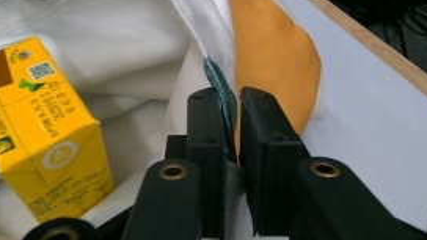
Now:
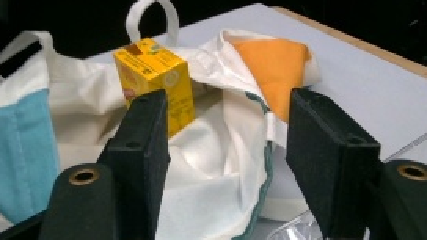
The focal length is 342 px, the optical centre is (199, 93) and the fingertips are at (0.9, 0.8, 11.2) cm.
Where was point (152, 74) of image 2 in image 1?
[16, 153]
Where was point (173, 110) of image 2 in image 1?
[70, 194]
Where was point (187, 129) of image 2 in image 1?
[95, 213]
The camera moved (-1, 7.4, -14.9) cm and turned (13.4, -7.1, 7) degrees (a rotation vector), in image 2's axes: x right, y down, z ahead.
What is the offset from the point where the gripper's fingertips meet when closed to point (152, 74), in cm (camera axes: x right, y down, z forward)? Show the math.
In image 1: (16, 153)
Lens distortion: small
With the camera's turn undone = (16, 153) rotated by (-13.4, 7.1, -7) degrees = (69, 255)
Disparity in y = 255 - 74 = 181 px
Pixels from centre = 255 - 93 = 162 px
Depth = (focal length × move down - pixels from centre × move ahead) / disparity = (342 × 7.4 - 162 × (-14.9)) / 181 = (2530.8 - (-2413.8)) / 181 = 4944.6 / 181 = 27.3 cm
Right of the camera = (x - centre x) × depth / focal length = (152 - 199) × 27.3 / 342 = -3.8 cm
Down from the camera = (y - centre y) × depth / focal length = (74 - 93) × 27.3 / 342 = -1.5 cm
Offset = (right, down, depth) - fingertips = (-3.8, -1.5, 27.3) - (0.9, 0.8, 11.2) = (-4.7, -2.3, 16.1) cm
Would closing now pinch that exact spot? no
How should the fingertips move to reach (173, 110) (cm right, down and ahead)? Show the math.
In image 1: (70, 194)
Lens distortion: small
With the camera's turn undone = (70, 194) rotated by (-13.4, 7.1, -7) degrees = (124, 297)
Disparity in y = 297 - 110 = 187 px
Pixels from centre = 297 - 93 = 204 px
Depth = (focal length × move down - pixels from centre × move ahead) / disparity = (342 × 7.4 - 204 × (-14.9)) / 187 = (2530.8 - (-3039.6)) / 187 = 5570.4 / 187 = 29.8 cm
Right of the camera = (x - centre x) × depth / focal length = (173 - 199) × 29.8 / 342 = -2.3 cm
Down from the camera = (y - centre y) × depth / focal length = (110 - 93) × 29.8 / 342 = 1.5 cm
Offset = (right, down, depth) - fingertips = (-2.3, 1.5, 29.8) - (0.9, 0.8, 11.2) = (-3.2, 0.7, 18.6) cm
Would closing now pinch that exact spot? no
